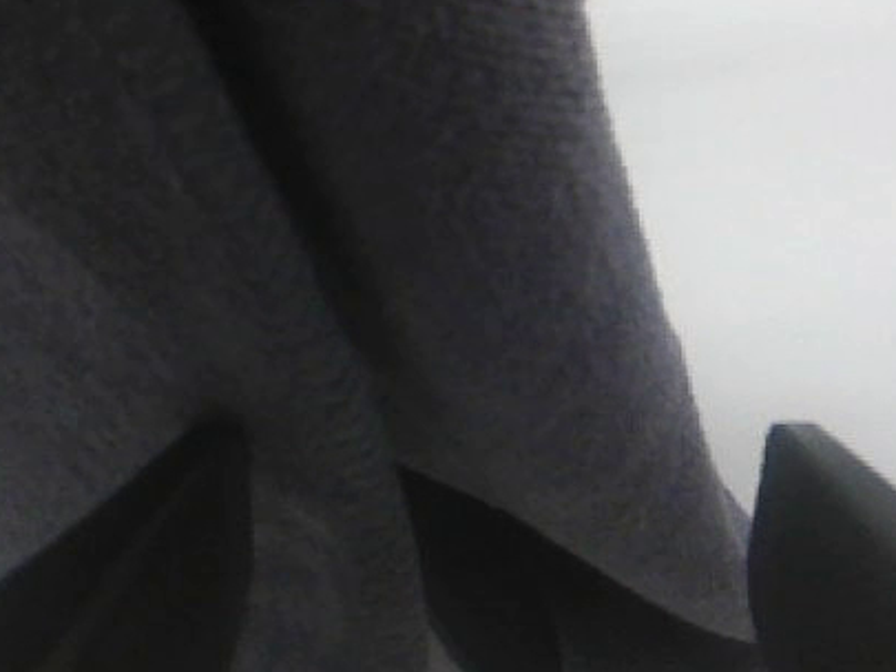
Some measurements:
To touch the towel seen at (237, 166), the robot must shift its gripper 0.9 inches to the left, 1.6 inches up and 0.3 inches back.
